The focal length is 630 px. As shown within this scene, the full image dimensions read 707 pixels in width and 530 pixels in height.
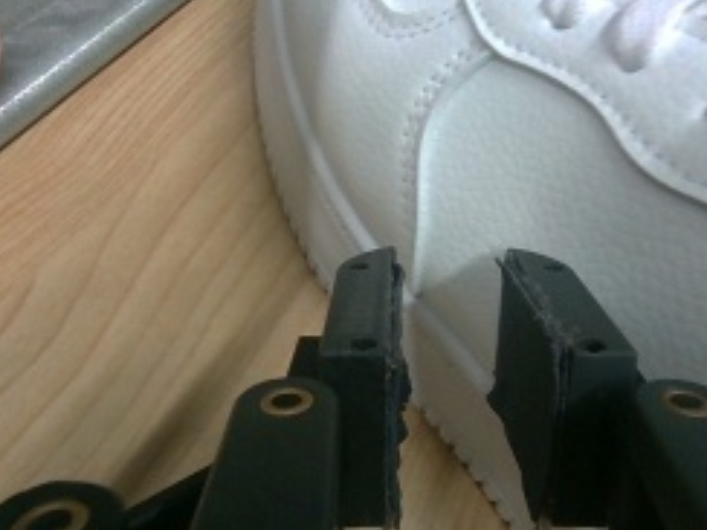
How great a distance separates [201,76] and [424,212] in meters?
0.098

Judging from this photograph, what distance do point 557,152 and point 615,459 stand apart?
0.049 meters

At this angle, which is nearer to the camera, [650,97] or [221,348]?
[650,97]

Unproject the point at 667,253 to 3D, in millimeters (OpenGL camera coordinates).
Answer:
(44, 2, -85)

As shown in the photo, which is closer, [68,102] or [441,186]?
[441,186]

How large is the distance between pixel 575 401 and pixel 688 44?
0.182 ft

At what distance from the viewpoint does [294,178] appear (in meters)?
0.151

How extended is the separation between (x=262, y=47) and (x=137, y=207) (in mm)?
51

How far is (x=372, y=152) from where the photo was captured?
0.409 feet

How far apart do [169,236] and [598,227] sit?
0.104 meters

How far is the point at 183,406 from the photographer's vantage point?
136mm

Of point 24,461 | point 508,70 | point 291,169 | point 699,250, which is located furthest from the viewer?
point 291,169

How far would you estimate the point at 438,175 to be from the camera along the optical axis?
0.116 metres

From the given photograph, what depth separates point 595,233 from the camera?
0.274 ft

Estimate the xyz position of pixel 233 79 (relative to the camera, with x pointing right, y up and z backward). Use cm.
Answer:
(-3.3, 5.2, -18.0)

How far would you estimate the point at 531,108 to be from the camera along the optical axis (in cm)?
10.3

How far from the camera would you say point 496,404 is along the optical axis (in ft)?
0.309

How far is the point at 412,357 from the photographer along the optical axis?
0.121m

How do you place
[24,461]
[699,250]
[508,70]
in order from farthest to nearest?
[24,461] → [508,70] → [699,250]

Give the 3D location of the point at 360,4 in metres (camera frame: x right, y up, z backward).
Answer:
(0.002, 0.053, -0.129)

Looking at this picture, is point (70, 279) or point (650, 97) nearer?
point (650, 97)

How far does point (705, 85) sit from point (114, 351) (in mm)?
123

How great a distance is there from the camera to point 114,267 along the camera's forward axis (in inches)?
5.84
